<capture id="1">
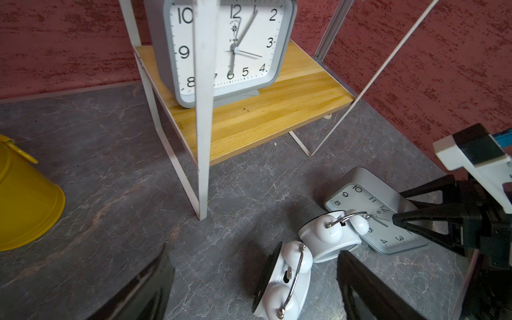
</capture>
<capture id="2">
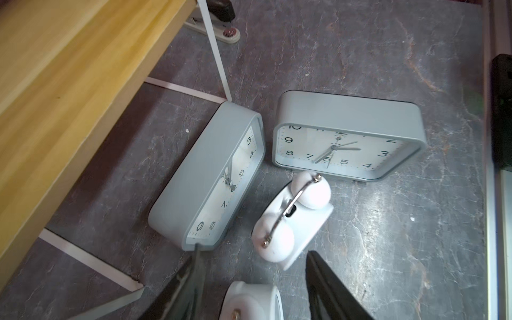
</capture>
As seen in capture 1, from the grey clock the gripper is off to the left.
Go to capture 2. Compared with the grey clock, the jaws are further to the left in the image.
